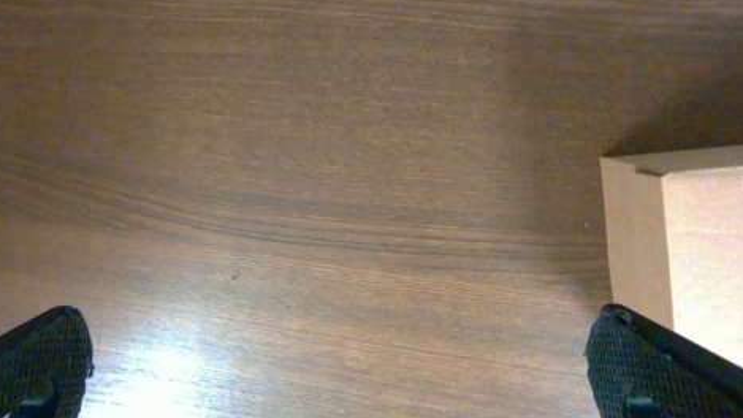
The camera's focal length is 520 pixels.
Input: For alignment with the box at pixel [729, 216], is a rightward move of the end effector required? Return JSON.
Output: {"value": true}
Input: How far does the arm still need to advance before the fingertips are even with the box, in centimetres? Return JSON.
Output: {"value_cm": 12.8}
